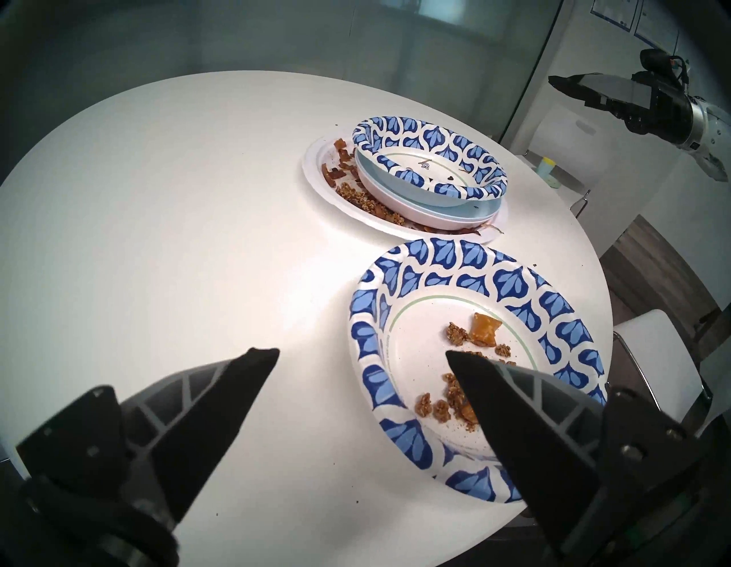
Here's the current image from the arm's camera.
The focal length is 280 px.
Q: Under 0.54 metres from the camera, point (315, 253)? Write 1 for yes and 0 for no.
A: 1
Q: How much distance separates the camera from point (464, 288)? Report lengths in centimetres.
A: Point (464, 288) sits about 23.6 centimetres away.
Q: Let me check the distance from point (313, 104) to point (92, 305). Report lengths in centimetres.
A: I'd say 50.2 centimetres.
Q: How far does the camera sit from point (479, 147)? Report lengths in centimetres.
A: Looks like 34.4 centimetres.
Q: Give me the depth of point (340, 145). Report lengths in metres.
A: It's about 0.370 metres away.
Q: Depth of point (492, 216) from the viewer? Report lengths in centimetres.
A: Around 29.8 centimetres.
